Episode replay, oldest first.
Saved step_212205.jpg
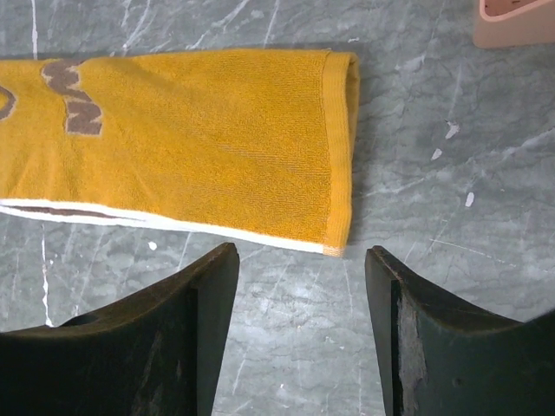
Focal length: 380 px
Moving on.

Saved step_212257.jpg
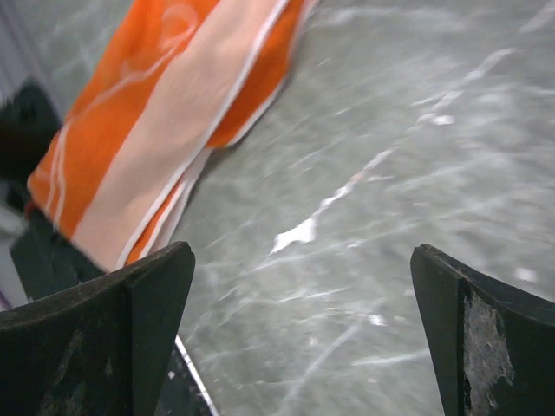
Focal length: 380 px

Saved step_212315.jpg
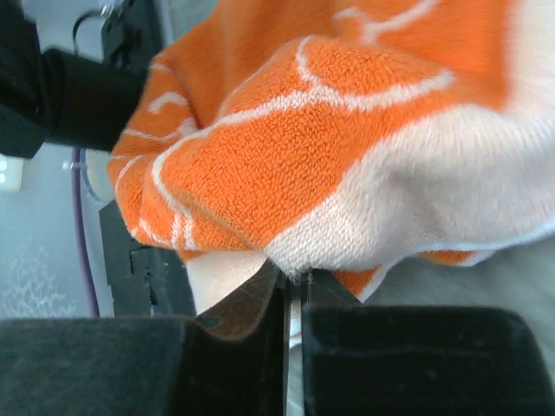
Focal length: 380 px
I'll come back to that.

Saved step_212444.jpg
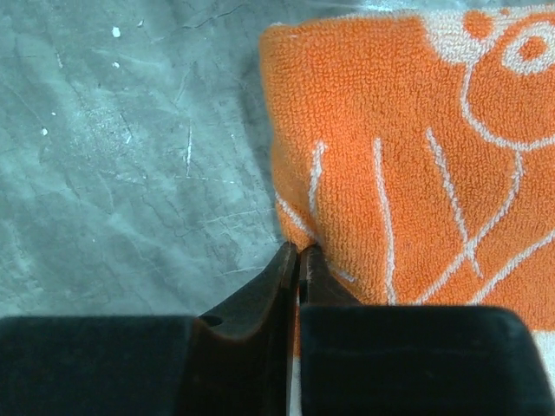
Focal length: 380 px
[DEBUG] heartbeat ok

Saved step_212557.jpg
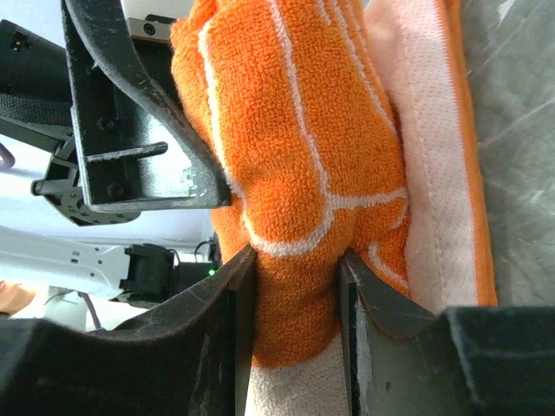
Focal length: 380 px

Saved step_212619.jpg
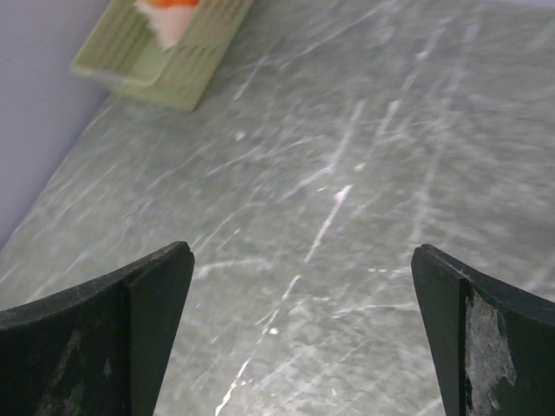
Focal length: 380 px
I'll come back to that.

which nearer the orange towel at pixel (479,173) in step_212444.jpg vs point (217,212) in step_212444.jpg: The orange towel at pixel (479,173) in step_212444.jpg.
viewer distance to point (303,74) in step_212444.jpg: 11.7 centimetres.
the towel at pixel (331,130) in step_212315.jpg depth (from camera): 10.4 centimetres.
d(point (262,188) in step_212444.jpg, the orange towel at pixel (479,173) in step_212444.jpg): 8.1 centimetres.
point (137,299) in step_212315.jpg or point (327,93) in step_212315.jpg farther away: Point (137,299) in step_212315.jpg.
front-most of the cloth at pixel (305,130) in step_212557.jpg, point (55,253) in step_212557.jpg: The cloth at pixel (305,130) in step_212557.jpg.
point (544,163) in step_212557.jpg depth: 10.1 centimetres.
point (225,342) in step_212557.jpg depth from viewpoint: 9.1 centimetres.
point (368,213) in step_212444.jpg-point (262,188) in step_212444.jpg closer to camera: Point (368,213) in step_212444.jpg.
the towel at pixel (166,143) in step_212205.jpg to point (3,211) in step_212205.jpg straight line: 19.1 centimetres.
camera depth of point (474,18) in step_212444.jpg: 11.5 centimetres.
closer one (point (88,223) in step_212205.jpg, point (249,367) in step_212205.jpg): Point (249,367) in step_212205.jpg.
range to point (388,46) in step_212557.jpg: 15.1 centimetres.
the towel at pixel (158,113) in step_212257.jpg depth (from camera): 28.1 centimetres.
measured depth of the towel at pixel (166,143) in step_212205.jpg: 27.3 centimetres.
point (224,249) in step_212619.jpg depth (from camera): 46.2 centimetres.
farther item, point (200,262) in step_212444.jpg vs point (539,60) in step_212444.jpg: Point (200,262) in step_212444.jpg.
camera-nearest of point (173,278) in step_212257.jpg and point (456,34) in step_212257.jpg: Point (173,278) in step_212257.jpg.
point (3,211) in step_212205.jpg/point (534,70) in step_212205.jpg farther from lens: Point (3,211) in step_212205.jpg.
